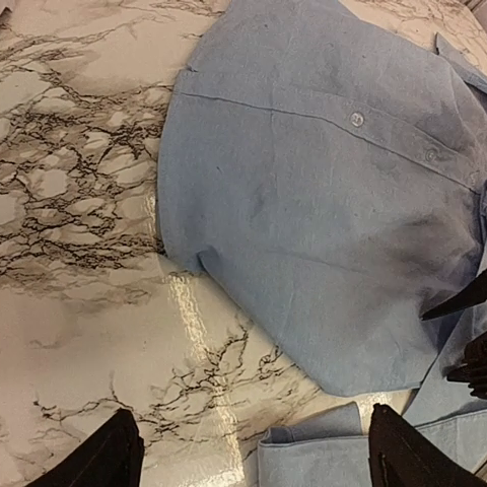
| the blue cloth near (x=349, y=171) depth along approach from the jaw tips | 198 mm |
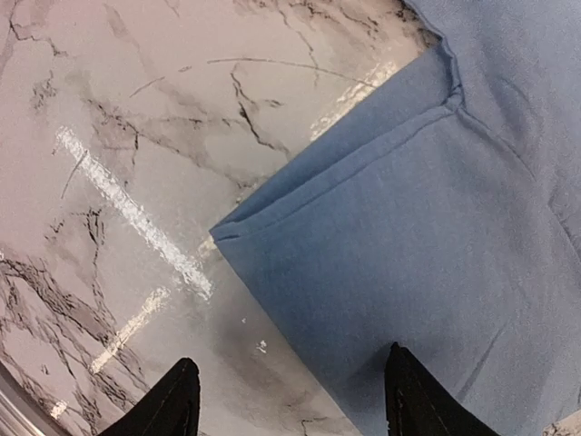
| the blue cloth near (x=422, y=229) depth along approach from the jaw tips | 24 mm |
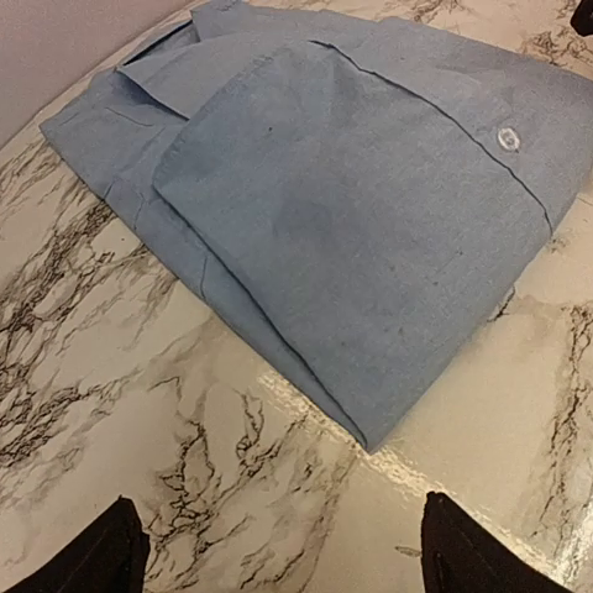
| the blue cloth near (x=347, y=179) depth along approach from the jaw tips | 130 mm |
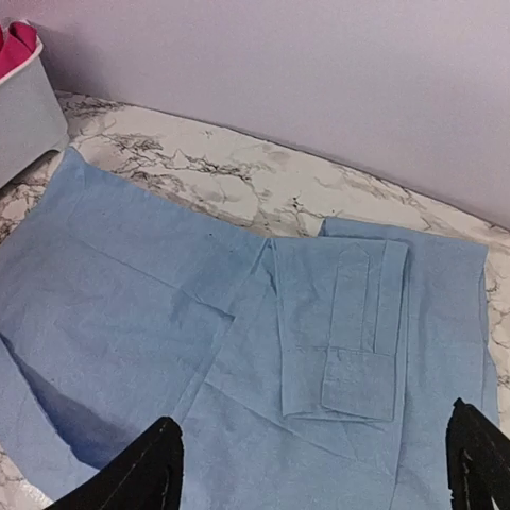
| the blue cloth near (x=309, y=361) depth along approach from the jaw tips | 187 mm |
